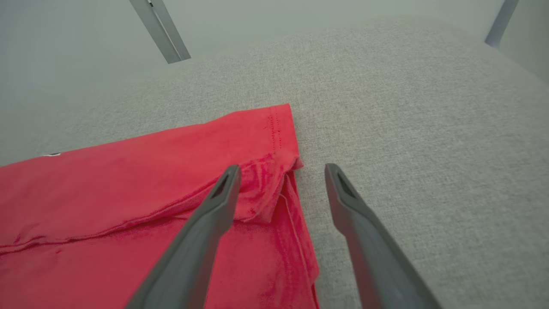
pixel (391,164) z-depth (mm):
151
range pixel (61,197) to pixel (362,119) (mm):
256
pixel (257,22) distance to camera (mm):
578
